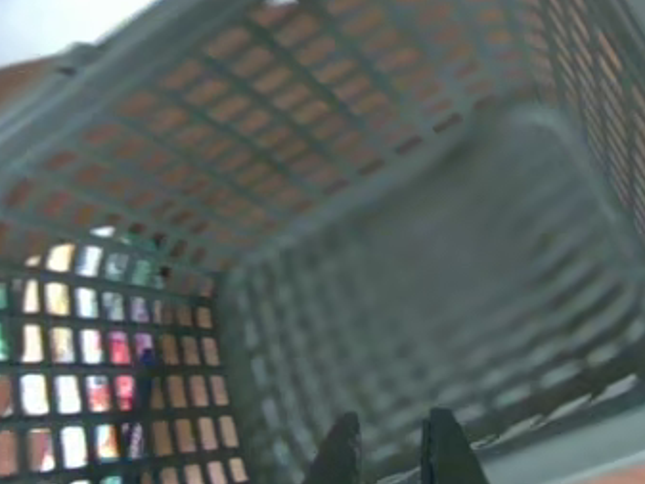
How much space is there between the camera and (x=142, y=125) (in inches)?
16.37

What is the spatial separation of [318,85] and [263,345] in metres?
0.244

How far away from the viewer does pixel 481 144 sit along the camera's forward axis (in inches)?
19.74

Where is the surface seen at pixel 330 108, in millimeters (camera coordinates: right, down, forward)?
(7, -101, 465)

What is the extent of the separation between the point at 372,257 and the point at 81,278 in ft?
0.736

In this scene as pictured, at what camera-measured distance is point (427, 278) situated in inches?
19.69

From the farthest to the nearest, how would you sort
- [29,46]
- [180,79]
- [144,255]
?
[29,46]
[144,255]
[180,79]

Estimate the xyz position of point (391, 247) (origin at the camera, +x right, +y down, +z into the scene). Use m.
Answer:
(0.060, 0.005, 0.524)

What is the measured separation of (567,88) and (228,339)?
36.2 cm

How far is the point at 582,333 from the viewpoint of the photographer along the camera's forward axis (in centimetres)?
42.6

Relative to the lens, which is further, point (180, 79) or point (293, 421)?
point (293, 421)

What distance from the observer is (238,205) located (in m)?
0.540

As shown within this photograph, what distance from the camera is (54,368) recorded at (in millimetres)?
437

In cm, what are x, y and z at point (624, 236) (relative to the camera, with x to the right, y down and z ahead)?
(21.8, -0.4, 42.3)

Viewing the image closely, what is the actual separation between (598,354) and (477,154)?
0.609 ft

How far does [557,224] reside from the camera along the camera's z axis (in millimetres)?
453

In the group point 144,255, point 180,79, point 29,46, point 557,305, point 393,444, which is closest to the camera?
point 180,79

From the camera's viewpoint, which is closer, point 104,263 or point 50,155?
point 50,155

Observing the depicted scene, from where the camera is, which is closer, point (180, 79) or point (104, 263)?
point (180, 79)

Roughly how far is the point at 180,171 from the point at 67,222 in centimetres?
8.6

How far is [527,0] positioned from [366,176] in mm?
221

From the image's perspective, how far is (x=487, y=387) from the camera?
0.453m

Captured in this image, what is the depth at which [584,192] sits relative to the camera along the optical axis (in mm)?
447
